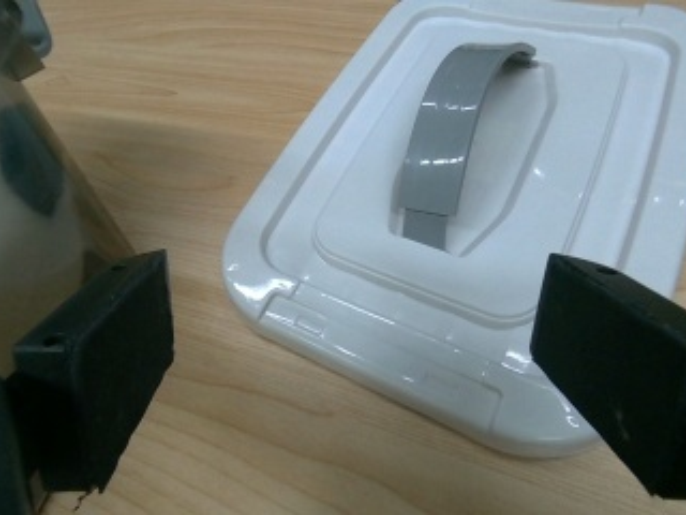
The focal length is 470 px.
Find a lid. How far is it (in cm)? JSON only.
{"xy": [496, 215], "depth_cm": 19.3}
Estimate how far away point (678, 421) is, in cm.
6.4
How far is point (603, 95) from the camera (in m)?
0.224
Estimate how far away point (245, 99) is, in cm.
28.0
